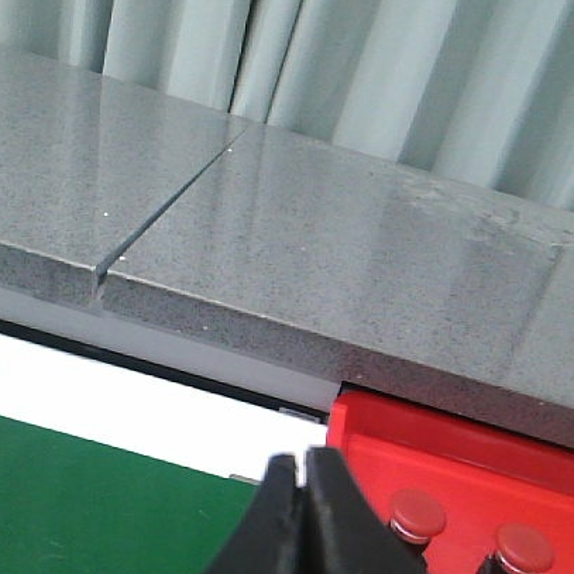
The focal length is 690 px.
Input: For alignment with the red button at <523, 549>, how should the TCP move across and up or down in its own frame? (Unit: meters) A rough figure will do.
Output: Move the gripper 0.13 m to the right and 0.21 m down.
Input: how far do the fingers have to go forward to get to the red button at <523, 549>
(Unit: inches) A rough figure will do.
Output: 10 in.
